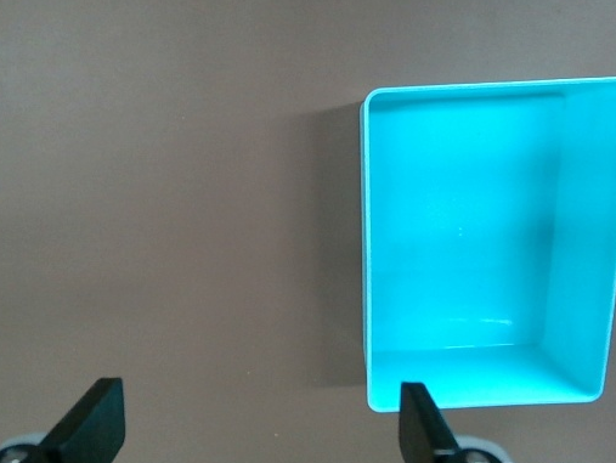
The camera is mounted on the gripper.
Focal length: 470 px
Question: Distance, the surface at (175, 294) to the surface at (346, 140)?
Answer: 26.8 centimetres

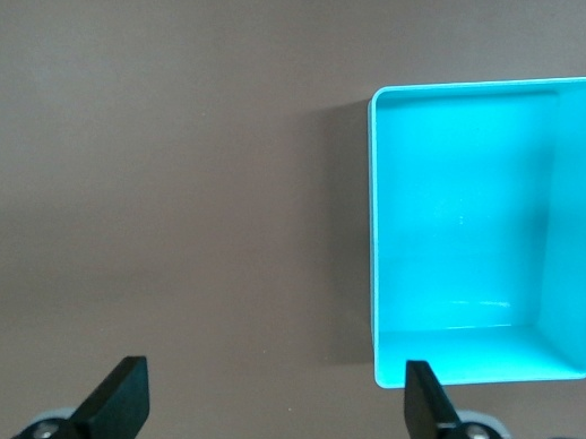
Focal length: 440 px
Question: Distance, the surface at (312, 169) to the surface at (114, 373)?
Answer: 40.5 centimetres

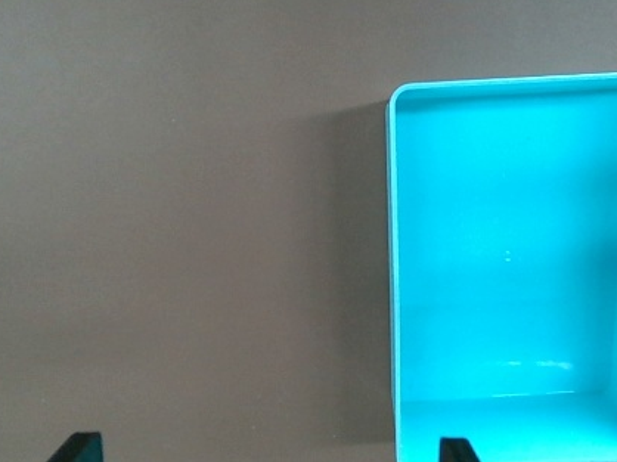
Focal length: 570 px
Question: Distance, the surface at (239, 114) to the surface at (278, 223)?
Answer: 10.5 centimetres

